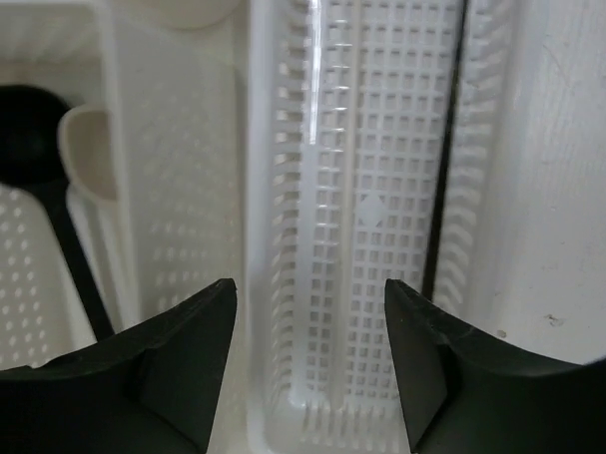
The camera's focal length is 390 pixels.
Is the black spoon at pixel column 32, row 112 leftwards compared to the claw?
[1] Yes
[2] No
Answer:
[1]
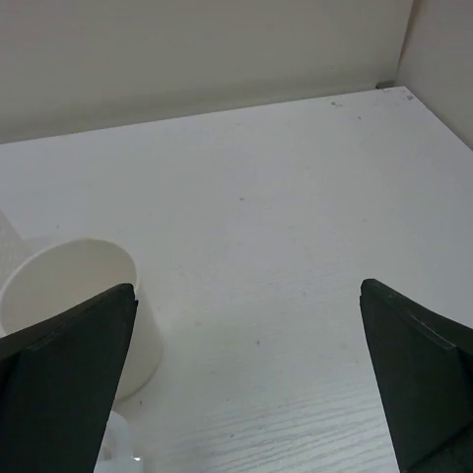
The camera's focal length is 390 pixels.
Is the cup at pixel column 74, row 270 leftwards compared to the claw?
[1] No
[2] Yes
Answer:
[2]
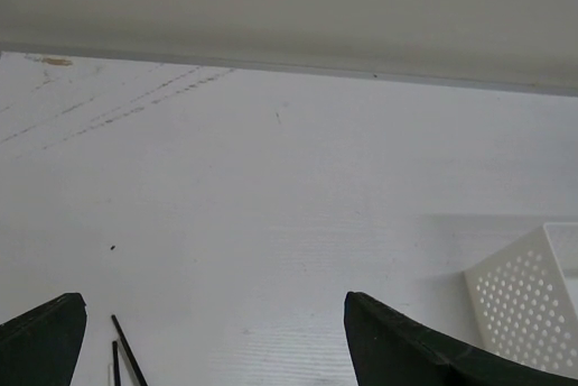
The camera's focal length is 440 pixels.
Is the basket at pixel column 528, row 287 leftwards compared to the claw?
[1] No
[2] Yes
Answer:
[1]
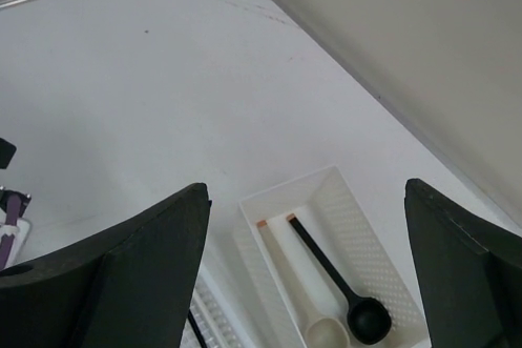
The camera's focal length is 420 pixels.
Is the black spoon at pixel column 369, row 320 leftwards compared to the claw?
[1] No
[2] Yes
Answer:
[1]
